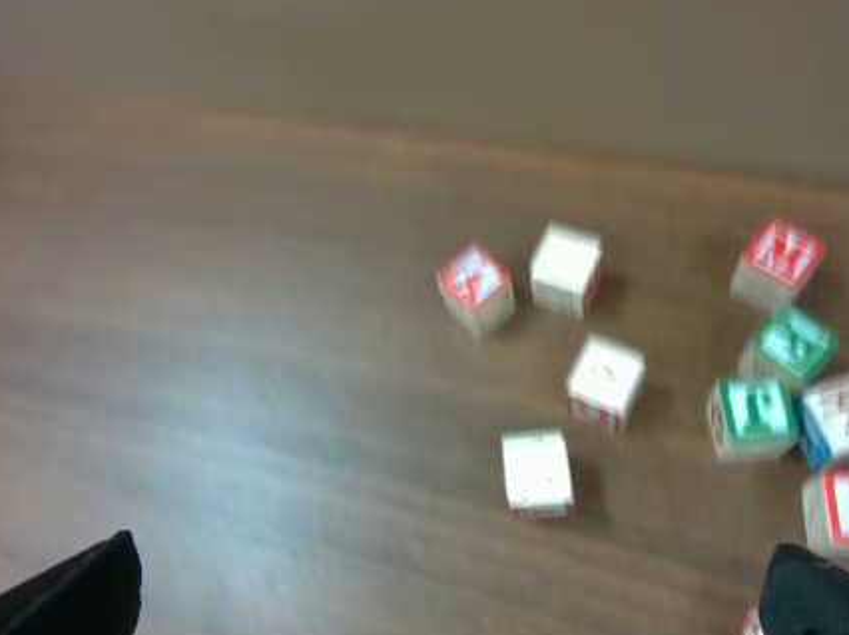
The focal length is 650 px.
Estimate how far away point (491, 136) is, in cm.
43.1
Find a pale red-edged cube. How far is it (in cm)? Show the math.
Pixel: (477, 287)
Edges: (449, 261), (505, 318)
Size in the image = √((505 − 449)² + (318 − 261)²) = 80 px
True size ≈ 4.5 cm
Distance = focal length × true size / size in the image = 650 × 4.5 / 80 = 36.6 cm
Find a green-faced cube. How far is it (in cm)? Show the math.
Pixel: (790, 349)
Edges: (758, 333), (817, 373)
Size in the image = √((817 − 758)² + (373 − 333)²) = 71 px
True size ≈ 3.1 cm
Distance = focal length × true size / size in the image = 650 × 3.1 / 71 = 28.4 cm
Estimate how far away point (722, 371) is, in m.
0.336
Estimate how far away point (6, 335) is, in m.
0.436
